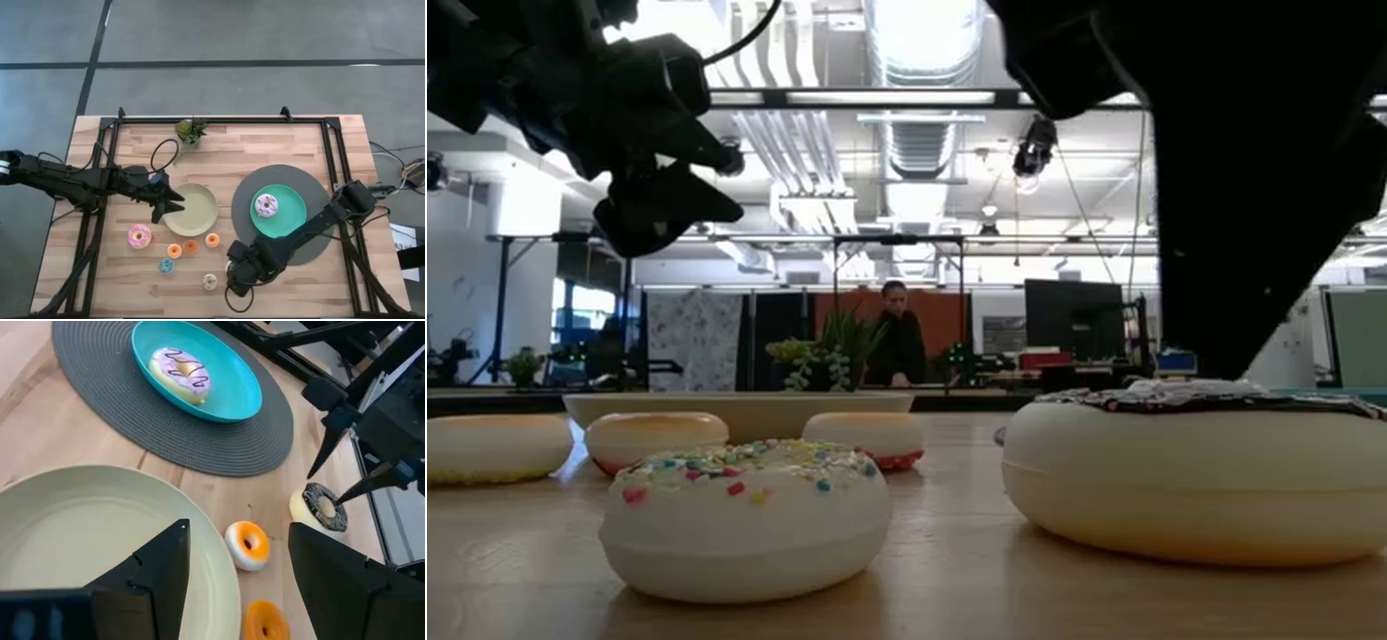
1. quick q: the beige plate at pixel (38, 534) under 0.1 m from the cam?
no
2. Compute the depth difference, the spot at (108, 351) minus the spot at (177, 537). Answer in m. Reply in plain English.
The spot at (108, 351) is farther from the camera than the spot at (177, 537) by 0.269 m.
3. What's the difference between how far the spot at (115, 342) is and how far the spot at (73, 498) is from the camera (m)? Reply in plain English.
The range offset of the spot at (115, 342) beyond the spot at (73, 498) is 0.141 m.
4. Guess how far the spot at (331, 469) is from the lens. Answer in m. Reply in plain English.
The z-distance from the camera to the spot at (331, 469) is 0.469 m.
5. Given the spot at (407, 528) and the spot at (155, 599), return the one closer to the camera. Reply in plain English.
Between the spot at (407, 528) and the spot at (155, 599), the one that comes first in depth is the spot at (155, 599).
6. In three-dimensional space, how far apart are the spot at (177, 537) and the beige plate at pixel (38, 534) (m)? Reply in plain English.
A straight line from the spot at (177, 537) to the beige plate at pixel (38, 534) would be 0.163 m long.
